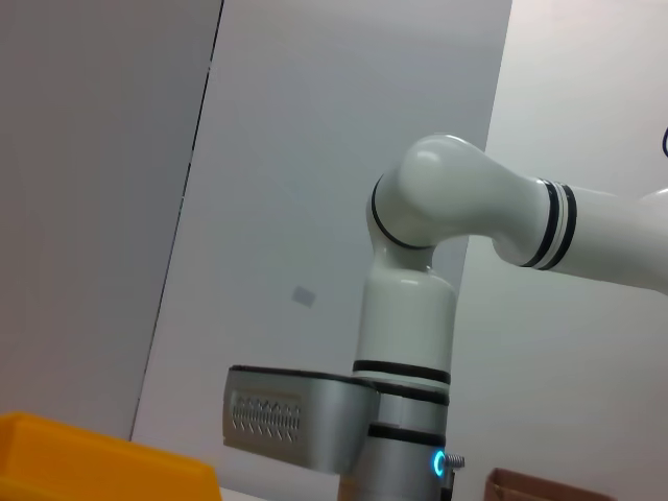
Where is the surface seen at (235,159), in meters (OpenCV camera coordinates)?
(-0.128, -0.132, 0.892)

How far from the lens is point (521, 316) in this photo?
264.1 centimetres

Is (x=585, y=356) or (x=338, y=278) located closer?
(x=338, y=278)

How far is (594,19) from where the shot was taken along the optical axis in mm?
2586

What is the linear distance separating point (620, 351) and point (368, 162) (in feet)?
6.970

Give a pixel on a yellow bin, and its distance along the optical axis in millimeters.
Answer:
(95,463), 510 millimeters

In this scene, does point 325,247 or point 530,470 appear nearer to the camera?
point 325,247

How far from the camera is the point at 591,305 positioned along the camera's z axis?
2.611m

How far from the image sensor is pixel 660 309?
8.459ft

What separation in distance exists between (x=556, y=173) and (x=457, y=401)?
100.6 cm

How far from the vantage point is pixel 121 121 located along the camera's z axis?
722mm

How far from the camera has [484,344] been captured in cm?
265.5

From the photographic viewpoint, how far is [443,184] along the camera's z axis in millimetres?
380

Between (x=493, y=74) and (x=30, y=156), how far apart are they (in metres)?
0.578

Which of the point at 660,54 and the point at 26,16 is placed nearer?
the point at 26,16

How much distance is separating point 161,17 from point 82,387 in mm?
447

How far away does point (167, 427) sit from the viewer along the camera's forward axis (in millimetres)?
868

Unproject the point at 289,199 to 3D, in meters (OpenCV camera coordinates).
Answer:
(-0.052, -0.074, 0.875)
